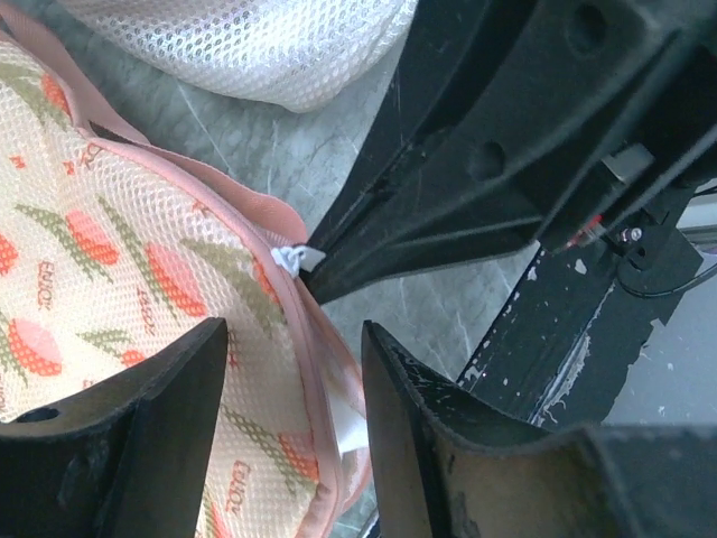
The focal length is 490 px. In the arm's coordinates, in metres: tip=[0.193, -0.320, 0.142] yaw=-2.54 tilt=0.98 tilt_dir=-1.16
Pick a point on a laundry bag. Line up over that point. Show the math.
Laundry bag: pixel (48, 243)
Going straight down, the gripper lands at: (293, 328)
Offset right in the picture ≈ -0.086 m
Offset up in the picture ≈ 0.031 m
Picture right, in the arm's axes = (cos(yaw), sin(yaw)) = (cos(-2.54), sin(-2.54)) = (-0.824, -0.566)
Picture up, in the arm's axes = (-sin(yaw), cos(yaw)) = (0.566, -0.824)
Move = offset right × picture right + offset up × picture up = -0.086 × (-0.824, -0.566) + 0.031 × (0.566, -0.824) = (0.088, 0.023) m
Target = tip + move = (0.193, -0.320) + (0.088, 0.023) = (0.281, -0.297) m
Length of the move = √(0.088² + 0.023²) = 0.091 m
Lined up to begin with (within 0.02 m)? 0.091 ≥ 0.02, so no
